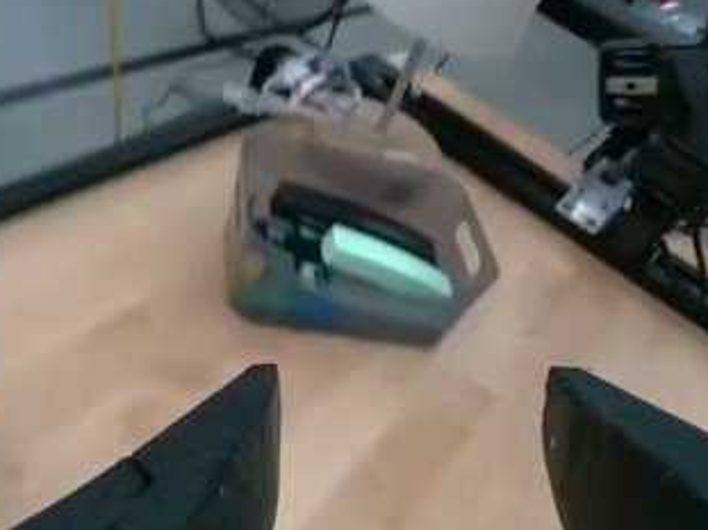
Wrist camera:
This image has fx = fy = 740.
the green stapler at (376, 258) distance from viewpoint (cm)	56.1
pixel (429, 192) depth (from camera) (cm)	64.5
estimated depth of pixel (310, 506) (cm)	44.9
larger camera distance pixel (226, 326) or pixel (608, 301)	pixel (608, 301)
